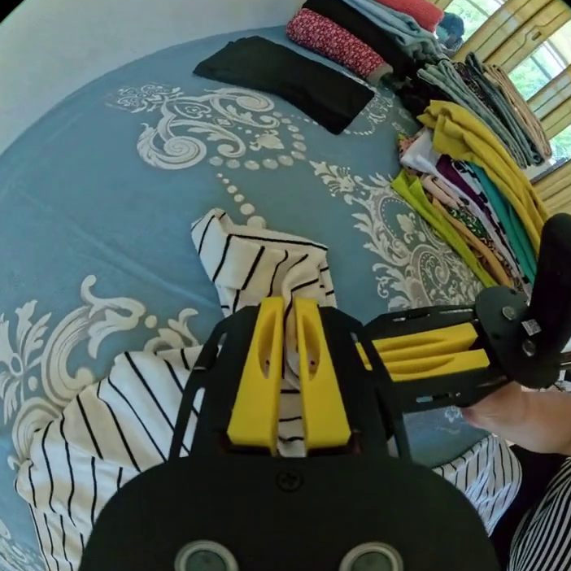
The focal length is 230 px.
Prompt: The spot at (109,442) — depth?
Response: The camera is 132 mm from the spot at (109,442).

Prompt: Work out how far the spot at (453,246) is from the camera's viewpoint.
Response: Approximately 359 mm.

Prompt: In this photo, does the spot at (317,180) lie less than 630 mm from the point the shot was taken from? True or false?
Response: True

